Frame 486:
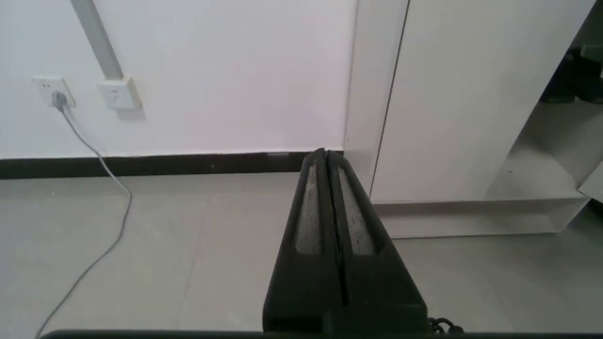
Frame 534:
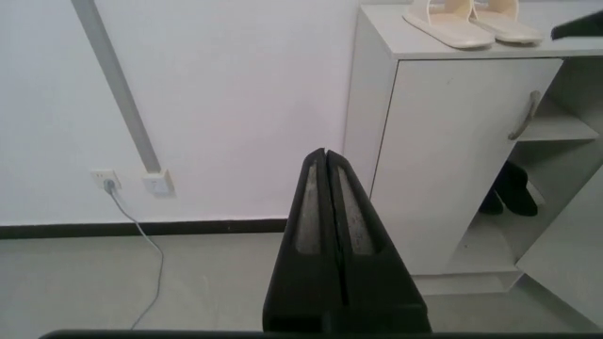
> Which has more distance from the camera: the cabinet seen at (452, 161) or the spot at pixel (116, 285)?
The spot at pixel (116, 285) is further away.
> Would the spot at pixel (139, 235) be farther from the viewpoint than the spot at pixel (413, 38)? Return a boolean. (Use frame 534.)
True
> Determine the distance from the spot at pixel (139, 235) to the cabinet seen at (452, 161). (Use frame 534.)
That's roughly 41.8 inches.
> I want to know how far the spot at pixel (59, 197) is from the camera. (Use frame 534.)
About 39.8 inches from the camera.
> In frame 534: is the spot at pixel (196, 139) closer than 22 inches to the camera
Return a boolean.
False
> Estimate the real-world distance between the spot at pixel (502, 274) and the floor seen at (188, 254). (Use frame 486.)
Straight line: 29.4 inches.
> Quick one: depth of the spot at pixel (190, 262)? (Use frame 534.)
Around 41.7 inches.
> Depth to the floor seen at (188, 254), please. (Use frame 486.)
The depth is 29.2 inches.
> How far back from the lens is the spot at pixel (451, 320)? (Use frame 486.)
Depth: 25.2 inches.
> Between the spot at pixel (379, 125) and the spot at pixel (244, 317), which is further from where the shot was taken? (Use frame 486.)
Farther: the spot at pixel (244, 317)
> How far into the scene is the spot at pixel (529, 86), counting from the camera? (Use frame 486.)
The depth is 20.0 inches.
